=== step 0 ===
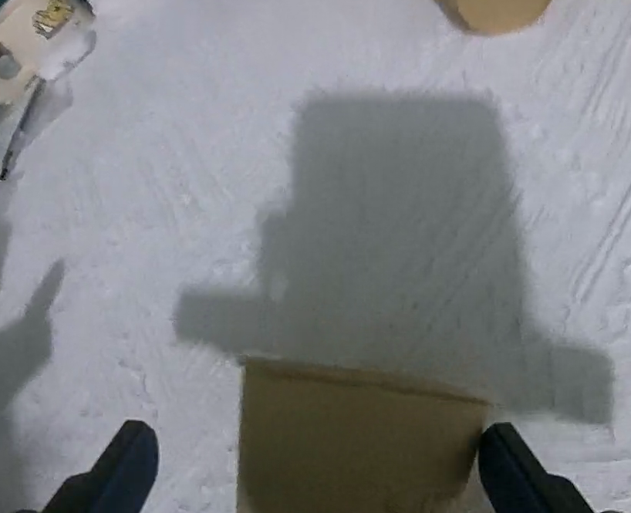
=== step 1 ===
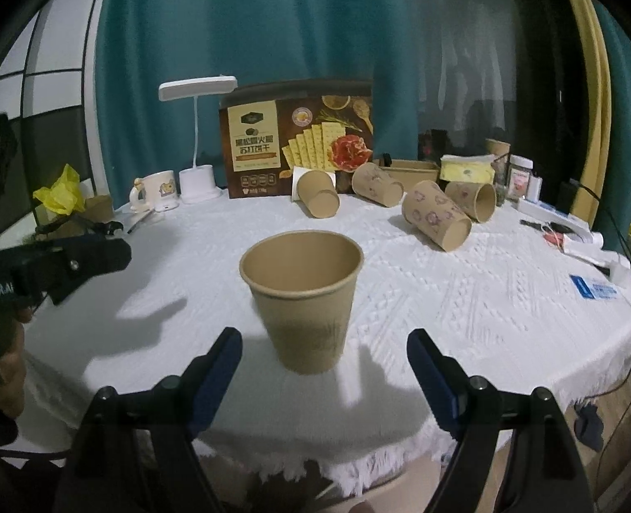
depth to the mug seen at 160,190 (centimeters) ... 53.4
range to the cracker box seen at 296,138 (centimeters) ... 48.8
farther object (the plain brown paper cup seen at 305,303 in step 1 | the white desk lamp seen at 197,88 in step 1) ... white desk lamp
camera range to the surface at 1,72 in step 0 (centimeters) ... 38.9
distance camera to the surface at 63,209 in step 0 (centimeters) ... 28.9
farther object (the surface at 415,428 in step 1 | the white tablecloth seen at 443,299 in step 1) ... white tablecloth seen at 443,299 in step 1
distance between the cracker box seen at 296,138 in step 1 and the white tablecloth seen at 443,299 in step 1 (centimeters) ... 42.4
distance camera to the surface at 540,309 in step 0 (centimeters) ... 15.4
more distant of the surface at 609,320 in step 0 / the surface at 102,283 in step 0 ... surface at 102,283 in step 0
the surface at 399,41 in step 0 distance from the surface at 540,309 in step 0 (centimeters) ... 16.3
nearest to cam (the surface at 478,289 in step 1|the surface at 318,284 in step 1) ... surface at 318,284 in step 1
